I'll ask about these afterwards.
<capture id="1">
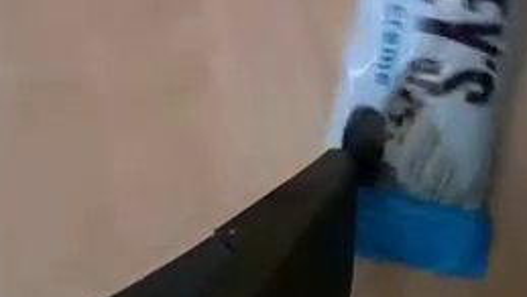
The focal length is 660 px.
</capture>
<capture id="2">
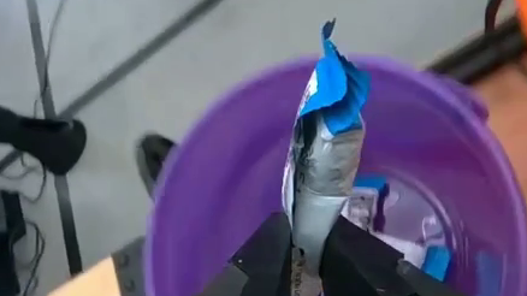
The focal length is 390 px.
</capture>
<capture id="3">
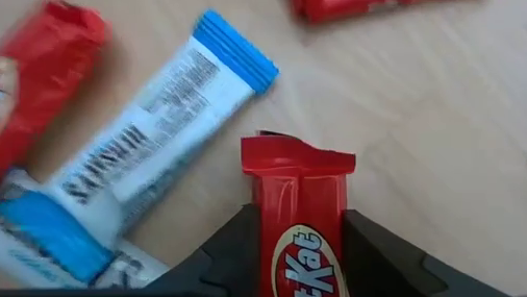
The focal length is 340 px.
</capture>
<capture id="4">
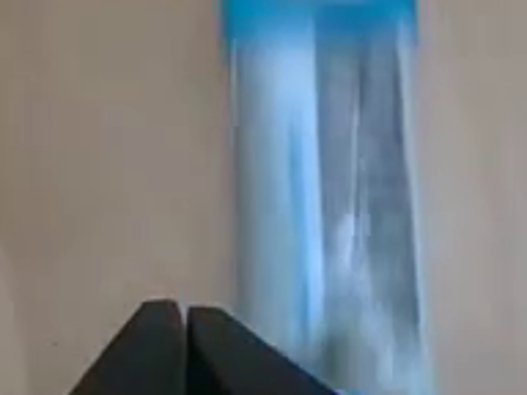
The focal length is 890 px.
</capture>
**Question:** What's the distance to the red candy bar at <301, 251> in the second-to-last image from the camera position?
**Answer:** 97mm, roughly.

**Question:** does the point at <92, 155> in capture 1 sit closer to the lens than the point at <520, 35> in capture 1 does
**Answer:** no

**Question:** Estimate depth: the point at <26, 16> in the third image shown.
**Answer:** 126mm from the camera.

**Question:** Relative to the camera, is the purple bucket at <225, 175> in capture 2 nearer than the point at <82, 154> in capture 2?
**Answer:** yes

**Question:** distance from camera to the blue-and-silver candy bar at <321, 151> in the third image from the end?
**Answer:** 84mm from the camera.

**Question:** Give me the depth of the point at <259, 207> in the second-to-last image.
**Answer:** Maybe 102mm.

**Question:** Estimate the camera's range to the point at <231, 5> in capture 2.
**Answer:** It's 1526mm away.

